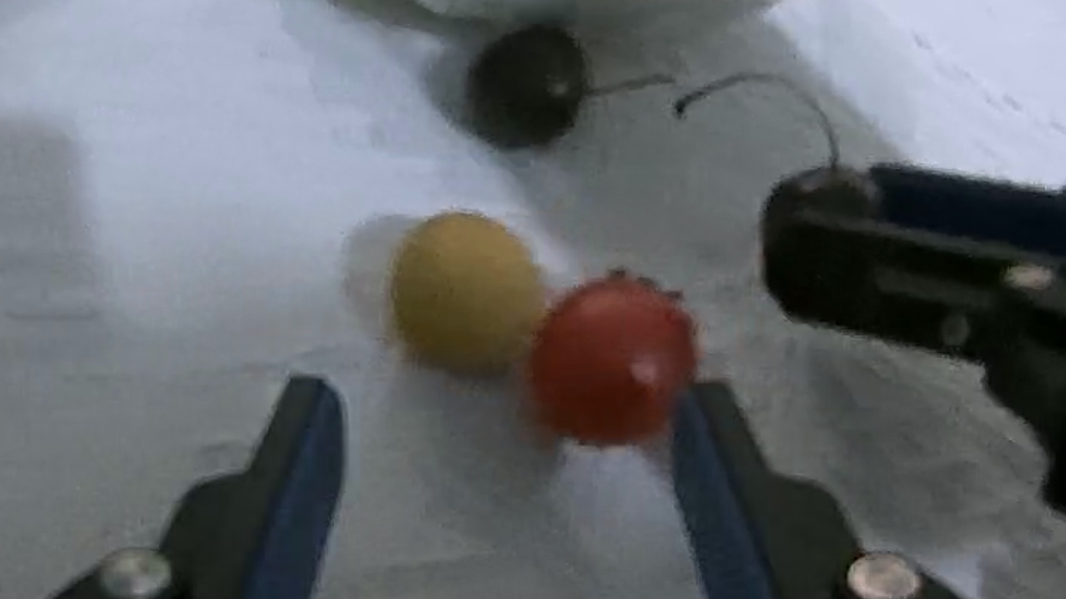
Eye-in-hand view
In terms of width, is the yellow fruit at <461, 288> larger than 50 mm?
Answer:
no
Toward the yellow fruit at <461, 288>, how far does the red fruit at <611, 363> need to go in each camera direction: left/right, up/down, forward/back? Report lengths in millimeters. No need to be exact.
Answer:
left by 23 mm, up by 11 mm and forward by 6 mm
